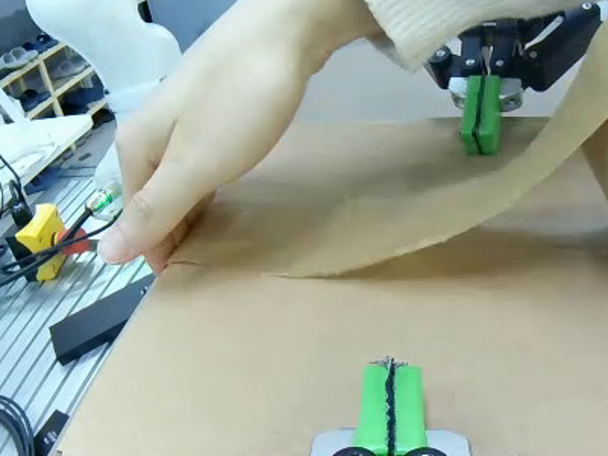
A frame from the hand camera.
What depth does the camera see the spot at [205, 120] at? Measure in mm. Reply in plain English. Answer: The camera is 207 mm from the spot at [205, 120].
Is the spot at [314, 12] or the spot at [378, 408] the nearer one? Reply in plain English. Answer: It's the spot at [378, 408].
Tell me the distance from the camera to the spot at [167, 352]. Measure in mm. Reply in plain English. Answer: Somewhere near 200 mm.
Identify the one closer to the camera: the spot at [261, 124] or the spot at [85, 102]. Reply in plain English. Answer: The spot at [261, 124] is nearer.
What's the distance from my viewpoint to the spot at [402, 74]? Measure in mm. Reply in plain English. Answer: I'd say 657 mm.
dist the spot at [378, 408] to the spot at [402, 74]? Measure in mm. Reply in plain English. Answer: About 592 mm, straight-line.
